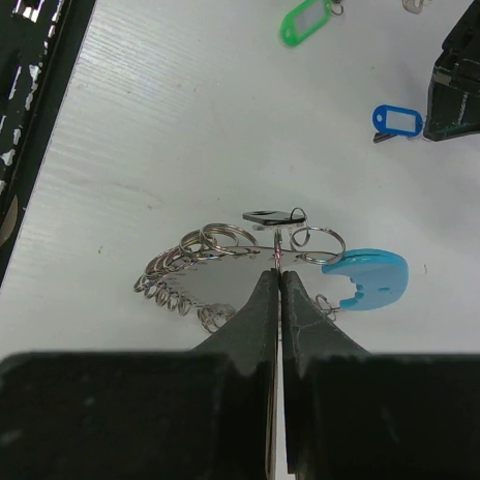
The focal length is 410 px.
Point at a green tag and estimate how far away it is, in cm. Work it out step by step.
Location: (310, 15)
Edges: (297, 6), (316, 30)
Apparent size = sqrt((316 - 297)^2 + (30 - 6)^2) = 31 px
Physical size: about 2.1 cm
Depth = focal length * physical size / apparent size = 410 * 2.1 / 31 = 27.8 cm
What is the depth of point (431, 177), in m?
0.35
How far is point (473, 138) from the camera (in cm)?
36.7
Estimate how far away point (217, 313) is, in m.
0.28
